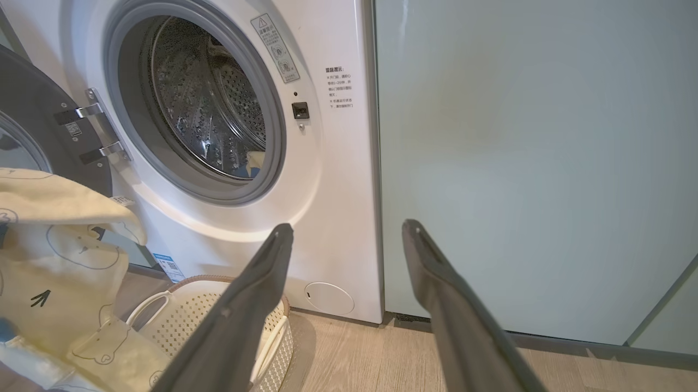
Between the point at (557, 128) and the point at (148, 97), which is further from where the shot was taken?
point at (148, 97)
Report the depth value at the point at (263, 290). [inches] Roughly is fine. Digits only.
3
Using depth, how far is the point at (148, 97) from the point at (557, 128)? [inches] Roughly is fine. Digits only.
26
Distance of the point at (101, 212) from the lens? [inches] Roughly is fine. Digits only.
10
Give the 3D distance separating the point at (167, 302) and the point at (101, 212). [inches] Roughly is fine. Digits only.
16
farther from camera: the point at (100, 155) or the point at (167, 302)?
point at (167, 302)
Camera distance of the point at (252, 171)? [inches] Roughly is fine. Digits only.
25
